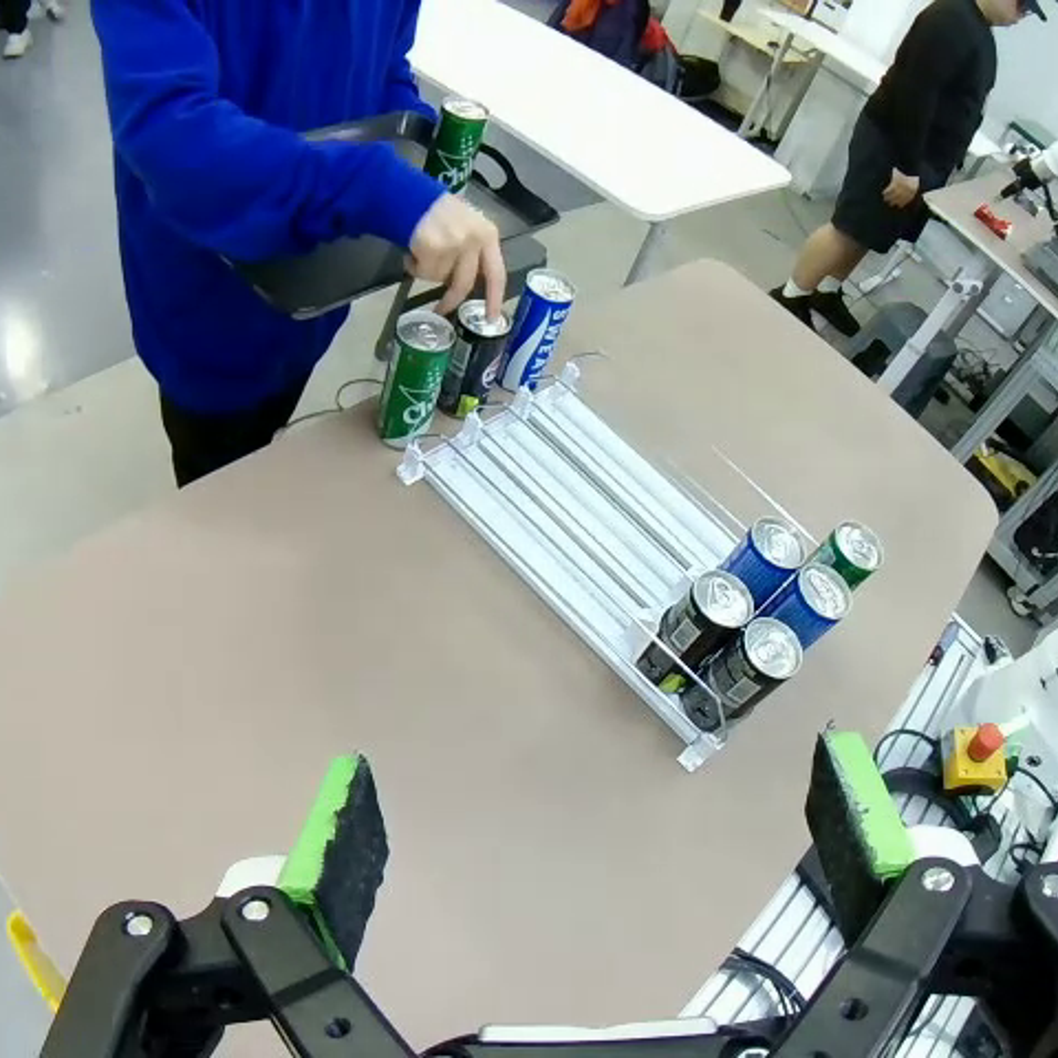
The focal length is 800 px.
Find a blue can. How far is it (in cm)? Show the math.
Pixel: (768, 556)
Edges: (742, 580), (792, 530)
Size in pixels = √((792 − 742)² + (580 − 530)²) = 71 px
Real size ≈ 6.0 cm
Distance from the camera = focal length × real size ÷ size in pixels = 800 × 6.0 ÷ 71 = 67.6 cm
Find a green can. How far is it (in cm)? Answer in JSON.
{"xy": [851, 552], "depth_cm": 65.4}
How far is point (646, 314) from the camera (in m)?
1.02
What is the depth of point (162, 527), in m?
0.63
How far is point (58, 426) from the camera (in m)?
1.67
